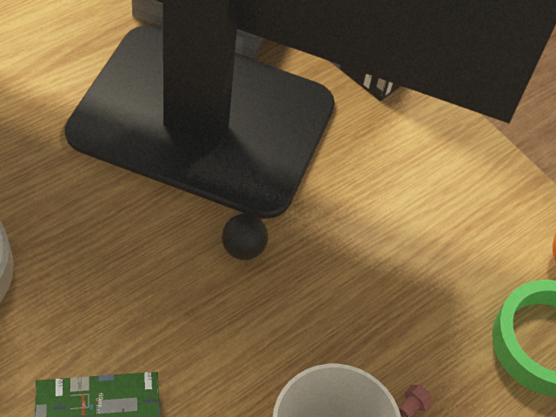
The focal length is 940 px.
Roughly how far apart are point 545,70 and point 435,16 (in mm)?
1367

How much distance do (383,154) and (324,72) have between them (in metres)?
0.11

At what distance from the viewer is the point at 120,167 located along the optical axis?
2.797 feet

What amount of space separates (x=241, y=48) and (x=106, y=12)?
145mm

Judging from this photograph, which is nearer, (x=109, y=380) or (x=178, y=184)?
(x=109, y=380)

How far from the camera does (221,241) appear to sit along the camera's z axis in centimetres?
82.1

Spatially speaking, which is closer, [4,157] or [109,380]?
[109,380]

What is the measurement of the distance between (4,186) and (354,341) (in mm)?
334

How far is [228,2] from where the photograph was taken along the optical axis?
721mm

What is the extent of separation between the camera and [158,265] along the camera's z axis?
31.57 inches

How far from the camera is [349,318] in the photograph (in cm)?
79.0

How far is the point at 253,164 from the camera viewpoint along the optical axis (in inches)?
33.82

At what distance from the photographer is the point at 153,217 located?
82.8 cm

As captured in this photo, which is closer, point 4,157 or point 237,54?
point 4,157

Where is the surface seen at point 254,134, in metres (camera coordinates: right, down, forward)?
(-0.021, -0.069, 0.879)

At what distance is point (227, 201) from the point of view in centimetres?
83.5

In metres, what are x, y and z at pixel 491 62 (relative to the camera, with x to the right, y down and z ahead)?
(0.161, -0.110, 0.706)
